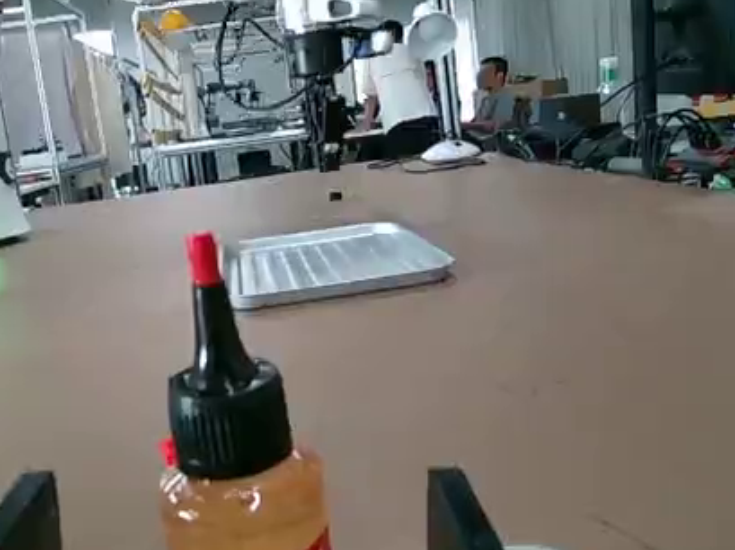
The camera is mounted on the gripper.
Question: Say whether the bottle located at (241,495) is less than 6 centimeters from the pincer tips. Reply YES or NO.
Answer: YES

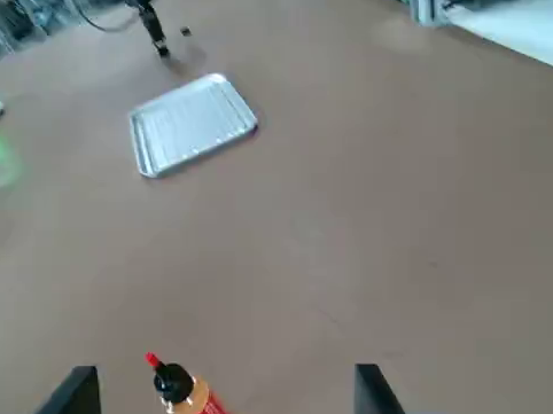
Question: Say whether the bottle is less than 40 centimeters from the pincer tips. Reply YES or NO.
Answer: YES

